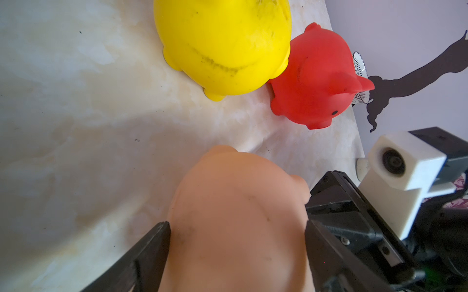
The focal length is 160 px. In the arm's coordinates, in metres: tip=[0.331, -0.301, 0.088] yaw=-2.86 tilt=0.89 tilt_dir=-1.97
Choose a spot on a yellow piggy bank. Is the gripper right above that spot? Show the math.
Yellow piggy bank: pixel (226, 40)
Spot straight below the gripper: (235, 232)
Offset right in the picture ≈ -0.009 m
Offset up in the picture ≈ 0.113 m
Picture right, in the arm's axes = (cos(yaw), sin(yaw)) = (cos(-2.86), sin(-2.86)) = (-0.961, -0.278)
Picture up, in the arm's axes = (-sin(yaw), cos(yaw)) = (0.278, -0.961)
Move = offset right * picture right + offset up * picture up = -0.009 * (-0.961, -0.278) + 0.113 * (0.278, -0.961) = (0.040, -0.106) m
New position = tip + move = (0.331, -0.301) + (0.040, -0.106) = (0.371, -0.407) m
Length of the move = sqrt(0.040^2 + (-0.106)^2) = 0.113 m
Lined up (within 0.02 m)? 0.113 >= 0.02, so no
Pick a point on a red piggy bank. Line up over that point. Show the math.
Red piggy bank: pixel (317, 85)
Spot straight below the gripper: (235, 232)
Offset right in the picture ≈ 0.119 m
Offset up in the picture ≈ 0.125 m
Picture right, in the arm's axes = (cos(yaw), sin(yaw)) = (cos(-2.86), sin(-2.86)) = (-0.961, -0.278)
Picture up, in the arm's axes = (-sin(yaw), cos(yaw)) = (0.278, -0.961)
Move = offset right * picture right + offset up * picture up = 0.119 * (-0.961, -0.278) + 0.125 * (0.278, -0.961) = (-0.080, -0.153) m
New position = tip + move = (0.331, -0.301) + (-0.080, -0.153) = (0.251, -0.454) m
Length of the move = sqrt((-0.080)^2 + (-0.153)^2) = 0.173 m
Already lined up (within 0.02 m)? 0.173 >= 0.02, so no
